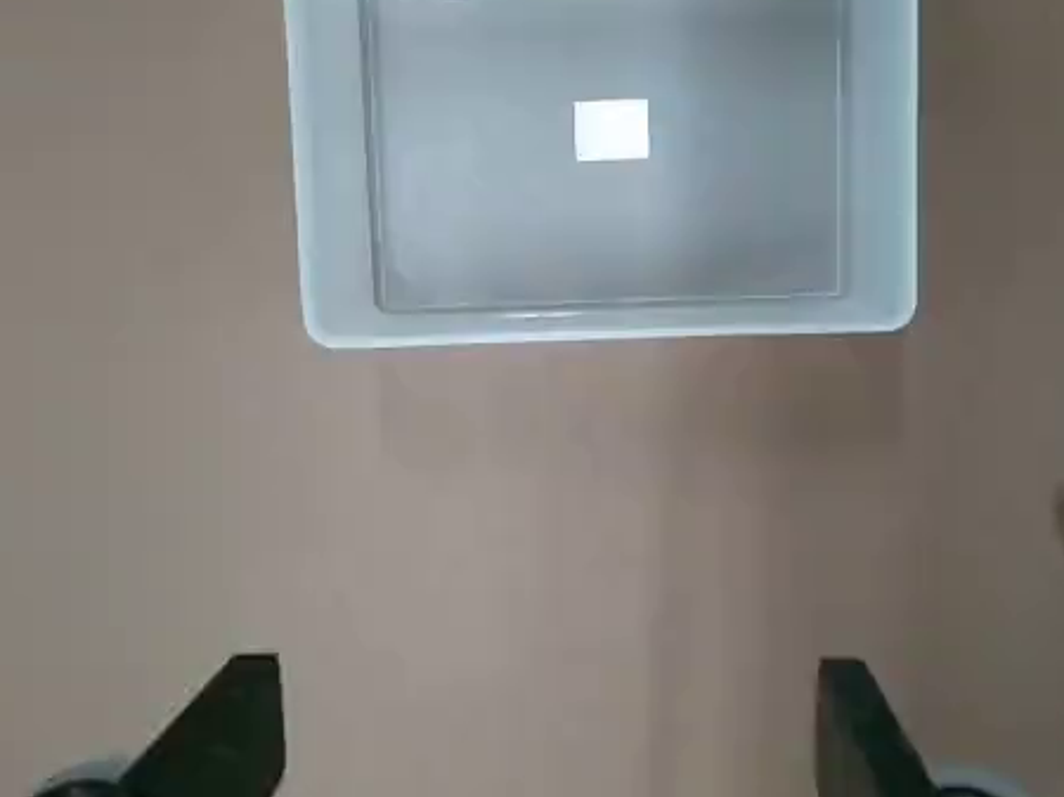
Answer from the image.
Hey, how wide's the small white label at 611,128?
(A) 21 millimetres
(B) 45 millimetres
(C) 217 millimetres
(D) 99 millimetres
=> B
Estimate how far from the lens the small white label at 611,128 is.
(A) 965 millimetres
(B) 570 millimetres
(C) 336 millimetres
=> B
